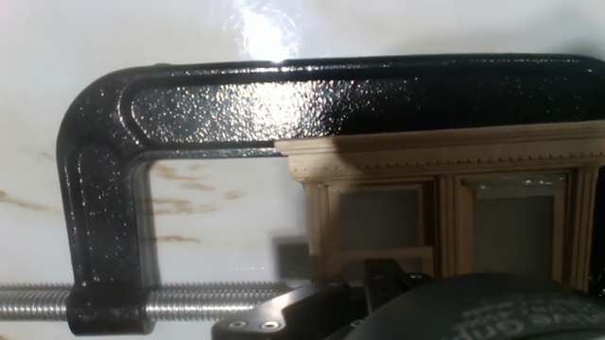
Q: How far does pixel (284, 198) lie from the point of view of this shot? Round it.
A: The range from the camera to pixel (284, 198) is 0.23 meters.
Q: From the viewpoint of this shot, is pixel (481, 136) under 0.34 meters away? (Y/N)
A: Y.
Q: Work out which of pixel (485, 173) and pixel (39, 281) is closer to the camera.
A: Weighing pixel (485, 173) against pixel (39, 281) for camera distance, the nearer is pixel (485, 173).
Q: How far back from the lens is pixel (14, 117)? Round it.
A: The depth at pixel (14, 117) is 0.22 meters.
Q: Work out how far pixel (461, 33) is from the camera's viewpoint. Round it.
A: Pixel (461, 33) has a depth from the camera of 0.21 meters.
Q: What is the distance between the camera and pixel (219, 137)? Round it.
A: In this image, the depth of pixel (219, 137) is roughly 0.21 meters.
